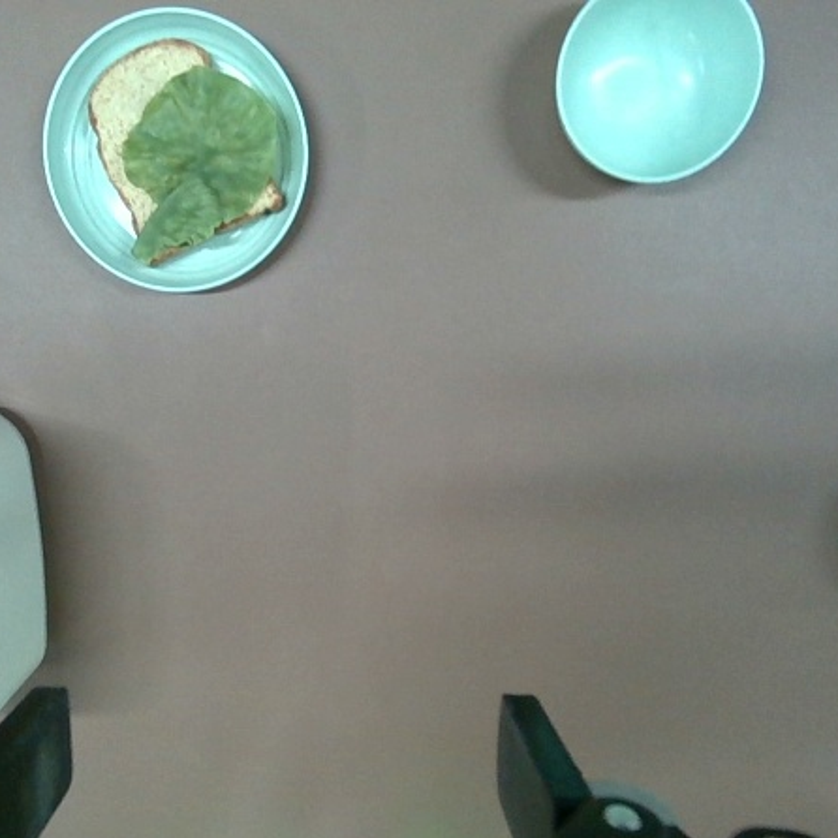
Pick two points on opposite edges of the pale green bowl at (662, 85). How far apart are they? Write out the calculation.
Physical span ≈ 13.5 cm
Opposite edges: (555, 92), (761, 92)
Span in the image = 761 − 555 = 206 px
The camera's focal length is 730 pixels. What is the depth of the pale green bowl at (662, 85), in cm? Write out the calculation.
Distance from the camera = focal length × physical span ÷ span in the image = 730 × 13.5 ÷ 206 = 47.8 cm
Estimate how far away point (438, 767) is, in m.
0.667
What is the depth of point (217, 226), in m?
0.530
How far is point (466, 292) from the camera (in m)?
0.569
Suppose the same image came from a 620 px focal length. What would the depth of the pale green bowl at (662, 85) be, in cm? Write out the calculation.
Distance from the camera = focal length × physical span ÷ span in the image = 620 × 13.5 ÷ 206 = 40.6 cm
